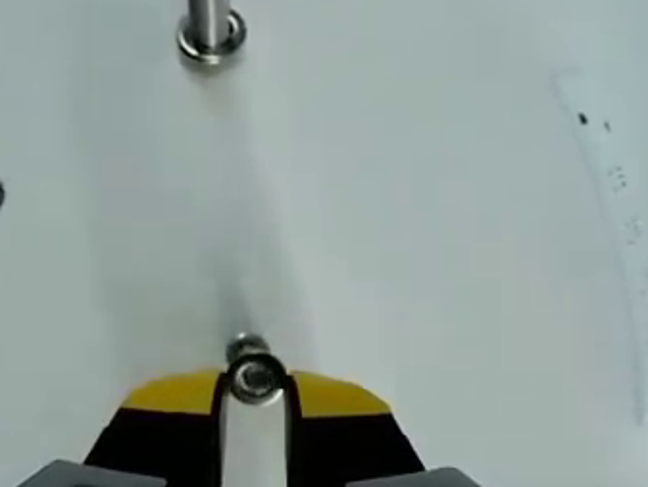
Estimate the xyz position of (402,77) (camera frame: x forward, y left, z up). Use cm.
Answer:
(22.3, -4.9, 9.4)

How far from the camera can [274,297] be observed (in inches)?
7.43

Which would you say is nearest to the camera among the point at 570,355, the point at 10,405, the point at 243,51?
the point at 10,405

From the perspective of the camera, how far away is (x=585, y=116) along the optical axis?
0.262 meters

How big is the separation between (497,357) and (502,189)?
0.096 metres

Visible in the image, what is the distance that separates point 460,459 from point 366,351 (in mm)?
92

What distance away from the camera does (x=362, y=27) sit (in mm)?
223

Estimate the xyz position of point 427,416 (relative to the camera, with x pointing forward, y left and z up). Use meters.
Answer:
(0.199, -0.058, -0.091)

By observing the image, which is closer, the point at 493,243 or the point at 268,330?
the point at 268,330

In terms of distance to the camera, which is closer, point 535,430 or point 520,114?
point 535,430

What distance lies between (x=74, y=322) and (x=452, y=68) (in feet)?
0.848

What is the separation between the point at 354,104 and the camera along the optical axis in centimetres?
21.3

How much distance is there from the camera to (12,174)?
0.536 ft

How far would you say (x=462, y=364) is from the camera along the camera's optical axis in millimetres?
207

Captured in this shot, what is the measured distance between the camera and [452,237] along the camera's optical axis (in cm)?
21.5

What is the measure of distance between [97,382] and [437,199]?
196 mm

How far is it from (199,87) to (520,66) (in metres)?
0.222

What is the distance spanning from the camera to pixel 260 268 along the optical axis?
189 mm

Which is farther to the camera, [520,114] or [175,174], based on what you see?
[520,114]

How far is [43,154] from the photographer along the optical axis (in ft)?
0.554

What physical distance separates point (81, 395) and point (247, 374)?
3.90 inches

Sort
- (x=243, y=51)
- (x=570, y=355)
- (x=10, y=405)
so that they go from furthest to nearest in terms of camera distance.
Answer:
(x=570, y=355) → (x=243, y=51) → (x=10, y=405)

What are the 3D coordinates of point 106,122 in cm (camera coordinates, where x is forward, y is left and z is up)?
(17.9, 10.9, 6.1)
